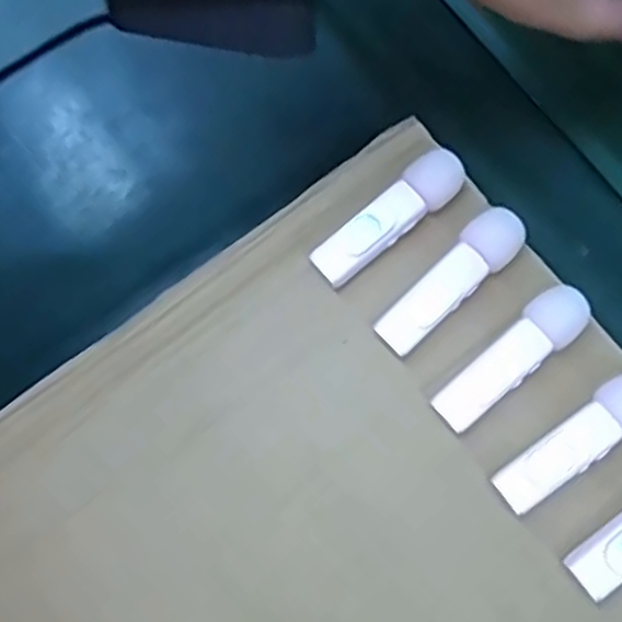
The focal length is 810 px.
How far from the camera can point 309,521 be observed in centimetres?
28.6

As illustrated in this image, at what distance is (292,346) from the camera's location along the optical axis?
304mm

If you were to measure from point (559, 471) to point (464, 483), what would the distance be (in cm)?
3.2

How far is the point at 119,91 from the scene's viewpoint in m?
0.374

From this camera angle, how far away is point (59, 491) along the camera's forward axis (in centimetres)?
29.3

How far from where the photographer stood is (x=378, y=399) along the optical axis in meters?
0.296

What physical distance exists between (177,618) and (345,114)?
0.768 feet

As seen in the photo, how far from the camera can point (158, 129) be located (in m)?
0.394

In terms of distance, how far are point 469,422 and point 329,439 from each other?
52 mm

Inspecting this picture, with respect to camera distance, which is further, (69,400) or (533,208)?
(533,208)

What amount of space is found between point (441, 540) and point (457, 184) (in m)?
0.127

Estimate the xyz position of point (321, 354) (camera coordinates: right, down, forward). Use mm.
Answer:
(4, 16, 302)

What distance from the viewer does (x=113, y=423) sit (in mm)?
298

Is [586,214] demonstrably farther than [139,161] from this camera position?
No

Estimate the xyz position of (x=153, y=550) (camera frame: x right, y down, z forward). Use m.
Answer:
(-0.055, 0.084, 0.287)

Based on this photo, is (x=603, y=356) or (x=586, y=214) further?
(x=586, y=214)

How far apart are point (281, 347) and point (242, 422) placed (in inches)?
1.22

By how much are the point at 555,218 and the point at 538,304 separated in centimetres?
8.6

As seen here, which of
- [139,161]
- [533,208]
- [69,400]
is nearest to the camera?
[69,400]

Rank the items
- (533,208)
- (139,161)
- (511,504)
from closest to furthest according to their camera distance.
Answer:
(511,504), (533,208), (139,161)

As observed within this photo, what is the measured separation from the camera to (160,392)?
0.985ft

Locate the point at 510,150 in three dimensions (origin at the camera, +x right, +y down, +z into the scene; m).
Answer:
(0.091, -0.073, 0.364)

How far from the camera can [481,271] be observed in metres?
0.287
